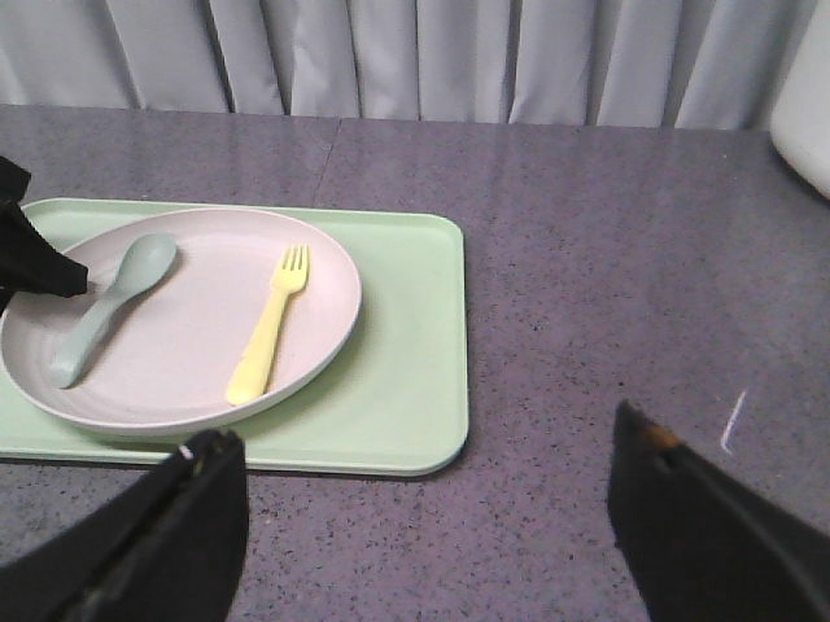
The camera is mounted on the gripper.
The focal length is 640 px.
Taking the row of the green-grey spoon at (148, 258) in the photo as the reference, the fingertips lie below it.
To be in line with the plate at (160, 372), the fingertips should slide 0.165 m to the left.
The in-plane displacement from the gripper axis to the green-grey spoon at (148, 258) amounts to 0.211 m to the left and 0.077 m down.
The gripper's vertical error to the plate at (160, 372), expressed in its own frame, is 0.118 m down.
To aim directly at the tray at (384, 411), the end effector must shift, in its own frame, down.
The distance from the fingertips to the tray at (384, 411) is 0.271 m.
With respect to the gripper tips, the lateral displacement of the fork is 0.097 m to the left.
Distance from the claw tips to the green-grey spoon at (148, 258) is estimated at 0.441 m.
